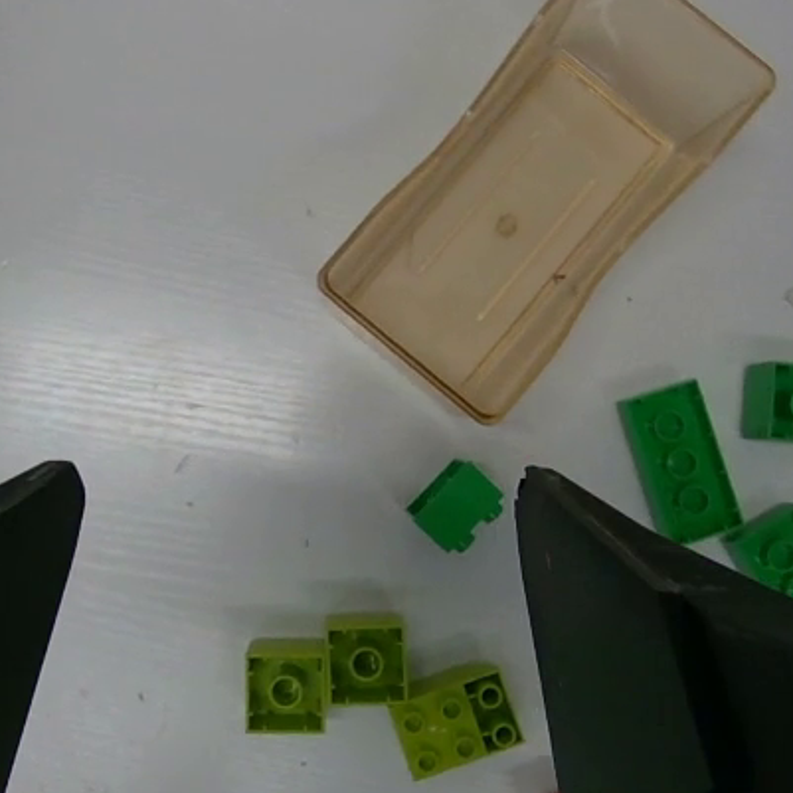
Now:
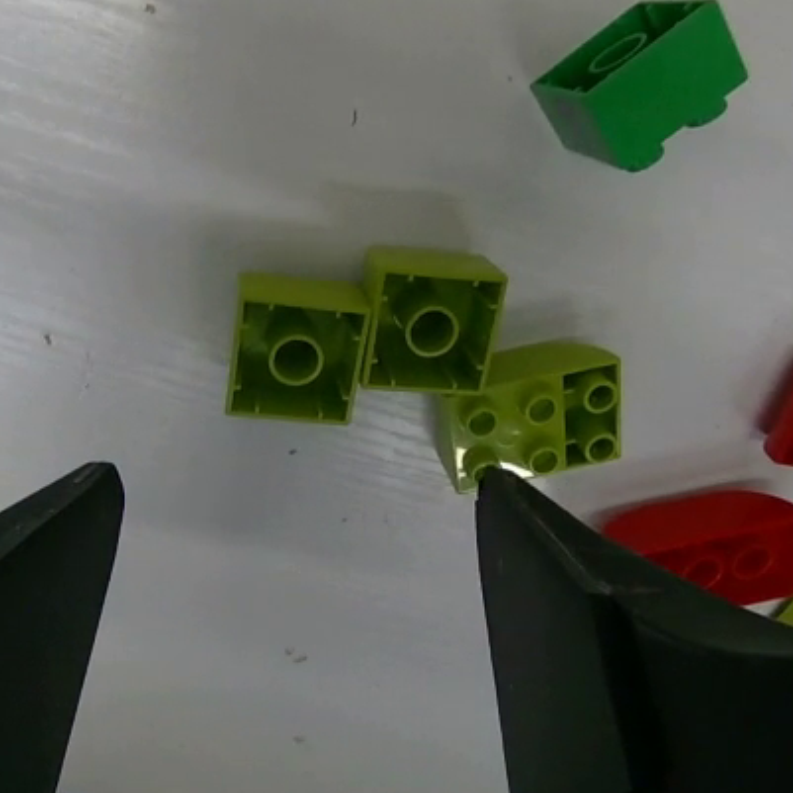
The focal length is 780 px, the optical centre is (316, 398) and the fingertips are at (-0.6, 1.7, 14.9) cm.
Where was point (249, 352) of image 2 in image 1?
[256, 690]
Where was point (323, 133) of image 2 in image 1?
[291, 553]
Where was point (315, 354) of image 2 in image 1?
[297, 687]
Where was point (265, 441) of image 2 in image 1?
[282, 757]
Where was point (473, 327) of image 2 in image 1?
[391, 658]
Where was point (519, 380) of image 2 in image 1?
[433, 691]
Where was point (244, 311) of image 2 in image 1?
[249, 663]
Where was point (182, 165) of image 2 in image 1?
[217, 583]
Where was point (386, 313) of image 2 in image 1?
[336, 656]
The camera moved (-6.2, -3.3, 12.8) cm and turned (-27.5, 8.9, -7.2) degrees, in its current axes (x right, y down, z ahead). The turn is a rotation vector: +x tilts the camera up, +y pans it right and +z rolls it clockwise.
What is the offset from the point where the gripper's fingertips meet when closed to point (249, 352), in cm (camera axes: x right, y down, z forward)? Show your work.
Same point in image 1: (256, 690)
Lens distortion: small
Without the rotation = (256, 690) rotated by (27.5, -8.9, 7.2) degrees = (124, 288)
Parallax in x = 124 - 249 = -125 px
Pixels from centre = 124 - 316 = -192 px
Depth = (focal length · move right - pixels from centre · move ahead) / parallax = (780 · (-6.2) - (-192) · 12.8) / (-125) = (-4836 - (-2457.6)) / (-125) = -2378.4 / (-125) = 19.0 cm
Right of the camera = (x - centre x) · depth / focal length = (249 - 316) · 19.0 / 780 = -1.6 cm
Down from the camera = (y - centre y) · depth / focal length = (352 - 398) · 19.0 / 780 = -1.1 cm
From the fingertips = (right, down, depth) - fingertips = (-1.6, -1.1, 19.0) - (-0.6, 1.7, 14.9) = (-1.0, -2.8, 4.1) cm
If I closed now, would that point be between the fingertips? no
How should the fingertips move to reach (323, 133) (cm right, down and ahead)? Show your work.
Same point in image 1: (291, 553)
Lens distortion: small
Without the rotation = (291, 553) rotated by (27.5, -8.9, 7.2) degrees = (168, 157)
Parallax in x = 168 - 323 = -155 px
Pixels from centre = 168 - 316 = -148 px
Depth = (focal length · move right - pixels from centre · move ahead) / parallax = (780 · (-6.2) - (-148) · 12.8) / (-155) = (-4836 - (-1894.4)) / (-155) = -2941.6 / (-155) = 19.0 cm
Right of the camera = (x - centre x) · depth / focal length = (323 - 316) · 19.0 / 780 = 0.2 cm
Down from the camera = (y - centre y) · depth / focal length = (133 - 398) · 19.0 / 780 = -6.5 cm
From the fingertips = (right, down, depth) - fingertips = (0.2, -6.5, 19.0) - (-0.6, 1.7, 14.9) = (0.8, -8.2, 4.1) cm
If I closed now, would that point be between the fingertips? no
